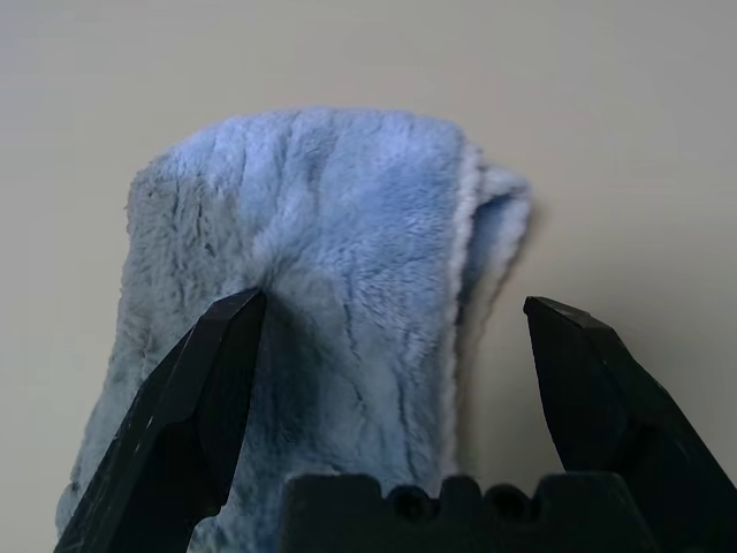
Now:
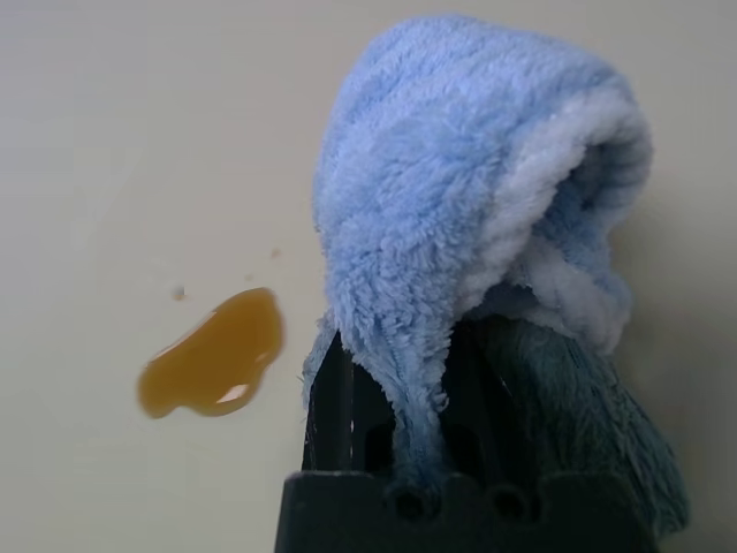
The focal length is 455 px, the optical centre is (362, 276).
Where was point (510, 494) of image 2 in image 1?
on the gripper
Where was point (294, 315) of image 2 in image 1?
out of view
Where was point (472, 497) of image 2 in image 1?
on the gripper
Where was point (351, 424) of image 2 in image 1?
on the gripper
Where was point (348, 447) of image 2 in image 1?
on the gripper
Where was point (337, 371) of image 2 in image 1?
on the gripper
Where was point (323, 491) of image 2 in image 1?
on the gripper
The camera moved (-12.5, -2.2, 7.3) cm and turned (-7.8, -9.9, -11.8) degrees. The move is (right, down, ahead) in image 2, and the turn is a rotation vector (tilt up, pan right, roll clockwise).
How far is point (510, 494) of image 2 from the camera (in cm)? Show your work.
In image 1: it moves with the camera, so can't triangulate
Depth ~ 6.1 cm
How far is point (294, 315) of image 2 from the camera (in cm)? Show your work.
In image 1: out of view, so can't triangulate
Depth ~ 13.9 cm
